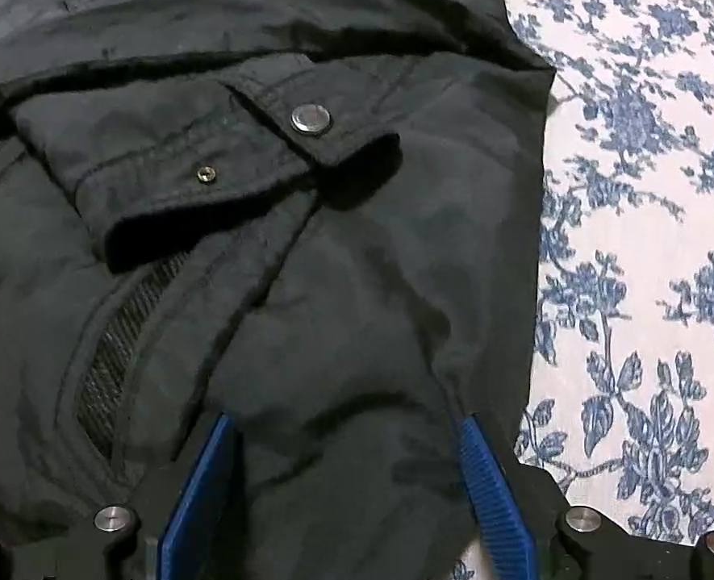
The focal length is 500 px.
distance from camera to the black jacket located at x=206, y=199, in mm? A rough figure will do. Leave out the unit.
151
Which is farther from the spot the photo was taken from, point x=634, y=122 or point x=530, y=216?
point x=634, y=122
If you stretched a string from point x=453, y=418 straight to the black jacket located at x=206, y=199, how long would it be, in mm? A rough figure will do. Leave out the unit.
97
